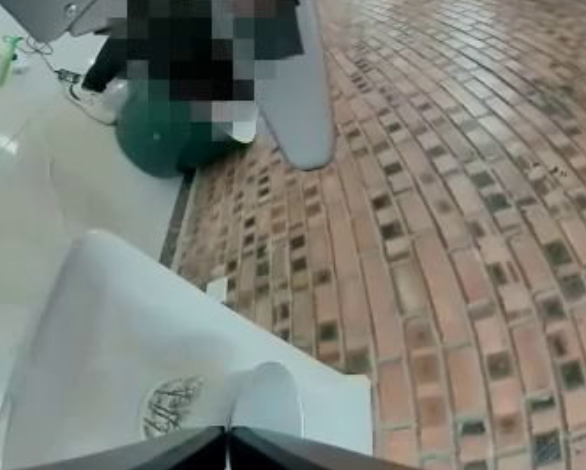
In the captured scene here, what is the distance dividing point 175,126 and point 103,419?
1.287 meters

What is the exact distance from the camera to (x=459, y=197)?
59.2cm

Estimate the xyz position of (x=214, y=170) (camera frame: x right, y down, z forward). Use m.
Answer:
(-0.389, -0.341, 1.344)

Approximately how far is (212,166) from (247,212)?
571mm

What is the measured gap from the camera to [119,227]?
3.248 feet

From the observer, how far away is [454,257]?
20.53 inches

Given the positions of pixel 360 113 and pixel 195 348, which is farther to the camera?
pixel 360 113

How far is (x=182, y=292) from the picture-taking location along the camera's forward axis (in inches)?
6.98

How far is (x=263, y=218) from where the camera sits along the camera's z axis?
0.901 metres

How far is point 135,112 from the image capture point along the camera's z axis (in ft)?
3.747

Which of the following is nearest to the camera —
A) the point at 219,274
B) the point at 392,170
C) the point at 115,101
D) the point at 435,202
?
the point at 435,202

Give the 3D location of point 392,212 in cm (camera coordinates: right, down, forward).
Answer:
(23.9, -5.7, 65.9)

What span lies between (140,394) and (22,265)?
0.871 metres

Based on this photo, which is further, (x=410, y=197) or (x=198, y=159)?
(x=198, y=159)

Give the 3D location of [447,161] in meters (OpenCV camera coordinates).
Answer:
(0.388, -0.192, 0.665)

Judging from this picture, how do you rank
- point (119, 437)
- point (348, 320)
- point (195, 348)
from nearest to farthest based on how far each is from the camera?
point (119, 437), point (195, 348), point (348, 320)

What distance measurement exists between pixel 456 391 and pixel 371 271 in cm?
29.3

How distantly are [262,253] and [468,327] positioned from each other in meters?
0.561

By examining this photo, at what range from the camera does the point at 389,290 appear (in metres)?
0.547

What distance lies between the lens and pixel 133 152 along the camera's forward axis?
3.952 ft

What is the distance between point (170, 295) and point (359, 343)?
1.446 feet

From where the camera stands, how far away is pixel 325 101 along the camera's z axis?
0.102 metres

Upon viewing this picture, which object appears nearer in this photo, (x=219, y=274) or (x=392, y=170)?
(x=392, y=170)
